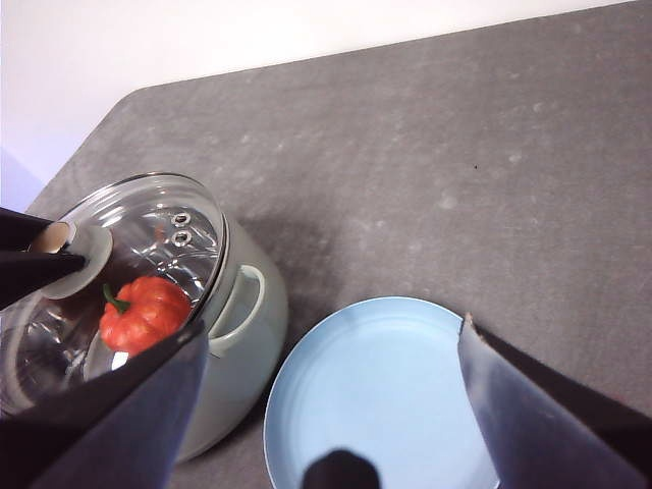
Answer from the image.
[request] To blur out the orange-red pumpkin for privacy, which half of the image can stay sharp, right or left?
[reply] right
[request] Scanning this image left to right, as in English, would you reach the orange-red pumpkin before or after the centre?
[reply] before
